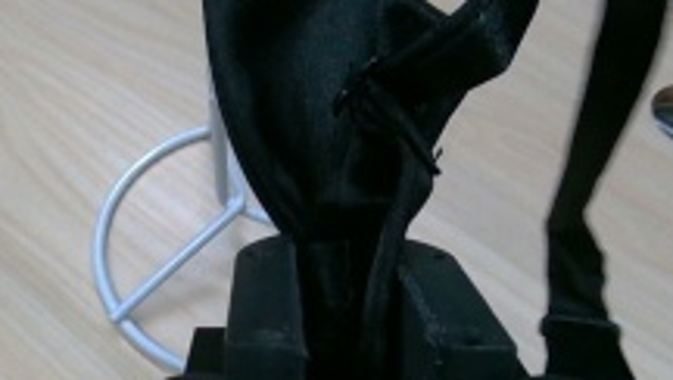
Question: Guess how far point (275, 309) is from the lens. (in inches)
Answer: Approx. 3.2 in.

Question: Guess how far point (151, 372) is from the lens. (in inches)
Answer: Approx. 10.5 in.

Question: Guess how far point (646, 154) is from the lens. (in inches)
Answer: Approx. 14.3 in.

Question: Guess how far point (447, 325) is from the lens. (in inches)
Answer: Approx. 3.1 in.

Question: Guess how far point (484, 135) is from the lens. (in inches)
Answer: Approx. 14.2 in.

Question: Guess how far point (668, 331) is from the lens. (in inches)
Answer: Approx. 12.0 in.

